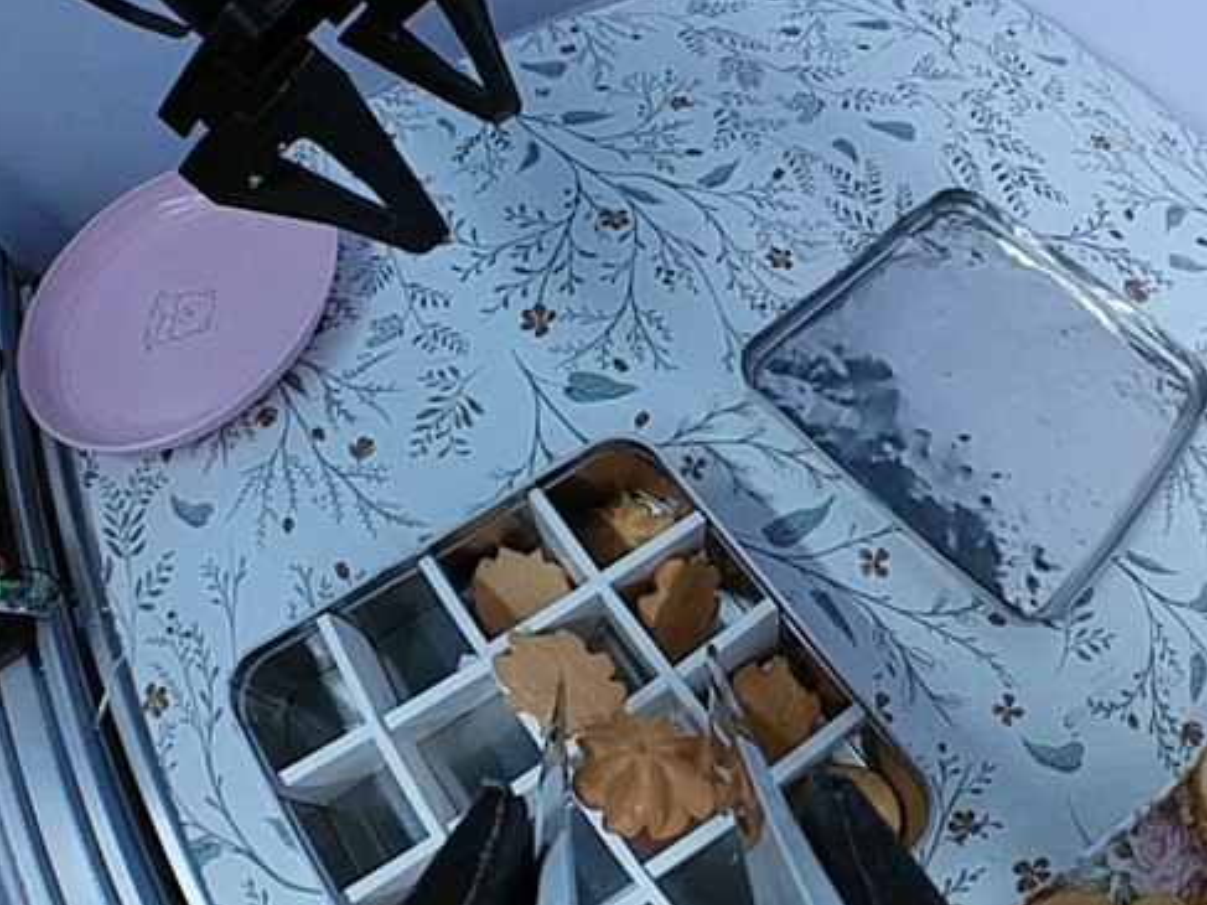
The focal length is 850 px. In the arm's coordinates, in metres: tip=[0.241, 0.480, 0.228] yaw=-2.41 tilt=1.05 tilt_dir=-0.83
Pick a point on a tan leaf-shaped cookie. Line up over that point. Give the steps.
Tan leaf-shaped cookie: at (655, 782)
Where the gripper would land: (678, 867)
Offset right in the image ≈ -0.006 m
Offset up in the image ≈ 0.026 m
Image right, in the arm's axes = (cos(yaw), sin(yaw)) = (cos(-2.41), sin(-2.41)) = (-0.744, -0.668)
Image up, in the arm's axes = (-sin(yaw), cos(yaw)) = (0.668, -0.744)
Move = offset right × image right + offset up × image up = -0.006 × (-0.744, -0.668) + 0.026 × (0.668, -0.744) = (0.022, -0.015) m
Target = tip + move = (0.241, 0.480) + (0.022, -0.015) = (0.263, 0.465) m
Length of the move = √(0.022² + (-0.015)²) = 0.027 m
Lined up before moving (within 0.02 m)? 0.027 ≥ 0.02, so no
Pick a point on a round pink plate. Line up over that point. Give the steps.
Round pink plate: at (172, 318)
Where the gripper would land: (678, 867)
Offset right in the image ≈ -0.270 m
Offset up in the image ≈ 0.258 m
Image right, in the arm's axes = (cos(yaw), sin(yaw)) = (cos(-2.41), sin(-2.41)) = (-0.744, -0.668)
Image up, in the arm's axes = (-sin(yaw), cos(yaw)) = (0.668, -0.744)
Move = offset right × image right + offset up × image up = -0.270 × (-0.744, -0.668) + 0.258 × (0.668, -0.744) = (0.373, -0.012) m
Target = tip + move = (0.241, 0.480) + (0.373, -0.012) = (0.614, 0.468) m
Length of the move = √(0.373² + (-0.012)²) = 0.373 m
Lined up before moving (within 0.02 m)? 0.373 ≥ 0.02, so no
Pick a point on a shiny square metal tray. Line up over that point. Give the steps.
Shiny square metal tray: at (975, 402)
Where the gripper would land: (678, 867)
Offset right in the image ≈ 0.142 m
Offset up in the image ≈ 0.194 m
Image right, in the arm's axes = (cos(yaw), sin(yaw)) = (cos(-2.41), sin(-2.41)) = (-0.744, -0.668)
Image up, in the arm's axes = (-sin(yaw), cos(yaw)) = (0.668, -0.744)
Move = offset right × image right + offset up × image up = 0.142 × (-0.744, -0.668) + 0.194 × (0.668, -0.744) = (0.024, -0.239) m
Target = tip + move = (0.241, 0.480) + (0.024, -0.239) = (0.265, 0.241) m
Length of the move = √(0.024² + (-0.239)²) = 0.240 m
Lined up before moving (within 0.02 m)? 0.240 ≥ 0.02, so no
